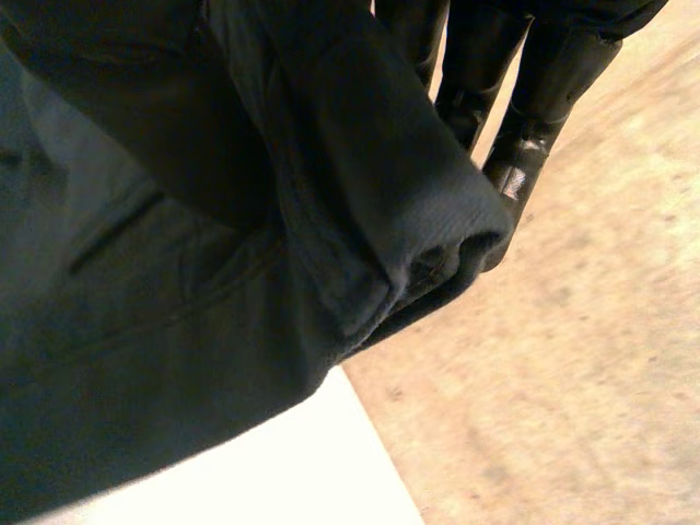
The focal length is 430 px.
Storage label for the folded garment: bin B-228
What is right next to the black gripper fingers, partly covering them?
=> Dark fabric
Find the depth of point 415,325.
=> roughly 76.2 cm
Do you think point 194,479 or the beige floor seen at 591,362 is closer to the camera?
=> point 194,479
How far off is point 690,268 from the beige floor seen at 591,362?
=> roughly 18.7 cm
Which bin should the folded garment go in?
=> The folded garment should go in bin B-228.
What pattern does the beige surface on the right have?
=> Mottled, with brownish patches
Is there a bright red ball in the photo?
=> No
